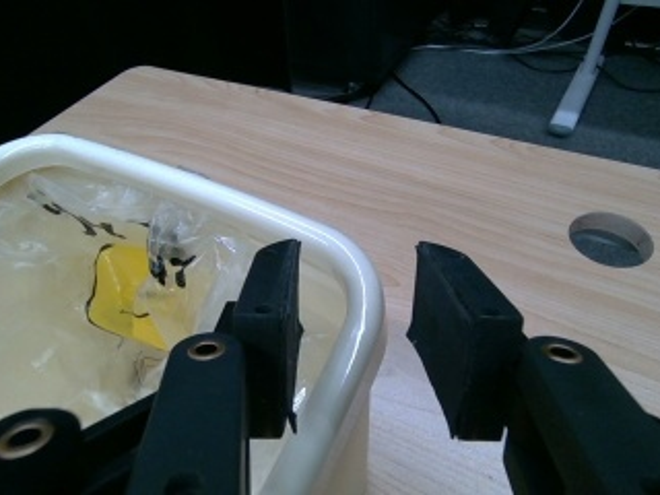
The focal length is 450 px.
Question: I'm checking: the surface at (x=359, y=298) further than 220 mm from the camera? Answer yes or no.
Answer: no

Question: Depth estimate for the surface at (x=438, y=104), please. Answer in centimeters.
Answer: 156.4 cm

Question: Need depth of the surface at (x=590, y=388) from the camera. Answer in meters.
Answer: 0.062 m

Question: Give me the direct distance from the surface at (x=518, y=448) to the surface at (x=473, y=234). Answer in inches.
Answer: 10.3 in

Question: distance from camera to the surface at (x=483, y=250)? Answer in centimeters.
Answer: 30.7 cm

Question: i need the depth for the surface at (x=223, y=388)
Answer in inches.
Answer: 2.3 in

